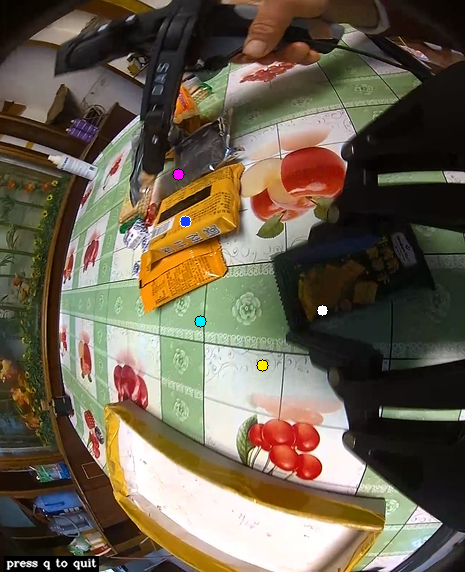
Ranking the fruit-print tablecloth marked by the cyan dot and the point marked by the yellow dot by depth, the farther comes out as the fruit-print tablecloth marked by the cyan dot.
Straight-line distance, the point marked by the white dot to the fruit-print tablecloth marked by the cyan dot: 3.8 in.
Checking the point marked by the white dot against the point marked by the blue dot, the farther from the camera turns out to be the point marked by the blue dot.
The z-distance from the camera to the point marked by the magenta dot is 7.6 in.
